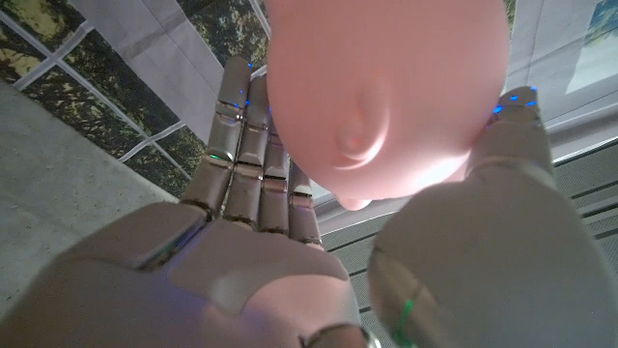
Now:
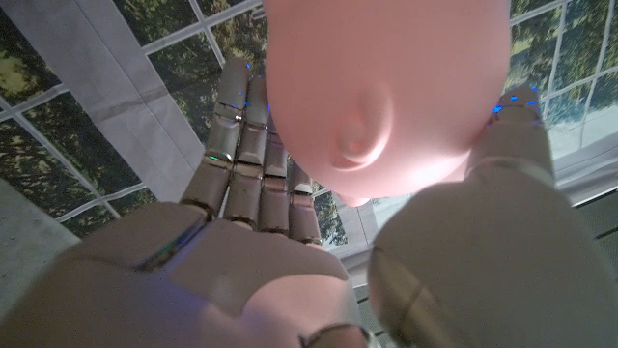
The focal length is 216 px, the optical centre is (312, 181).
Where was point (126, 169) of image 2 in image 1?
[164, 108]
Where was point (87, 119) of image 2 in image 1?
[118, 58]
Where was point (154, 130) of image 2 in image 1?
[177, 62]
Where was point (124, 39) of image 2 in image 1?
out of view
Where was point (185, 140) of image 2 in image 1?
[209, 69]
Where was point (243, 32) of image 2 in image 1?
out of view
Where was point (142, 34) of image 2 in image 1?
out of view
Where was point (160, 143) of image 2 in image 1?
[187, 76]
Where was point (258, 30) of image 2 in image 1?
out of view
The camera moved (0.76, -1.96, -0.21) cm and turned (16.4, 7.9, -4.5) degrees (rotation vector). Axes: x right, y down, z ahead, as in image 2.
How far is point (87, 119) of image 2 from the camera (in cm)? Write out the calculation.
In image 1: (118, 58)
Lens distortion: small, but non-square pixels can throw off triangulation
Depth: about 40.9 cm
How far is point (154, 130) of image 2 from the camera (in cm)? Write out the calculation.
In image 1: (177, 62)
Lens distortion: small, but non-square pixels can throw off triangulation
Depth: about 43.1 cm
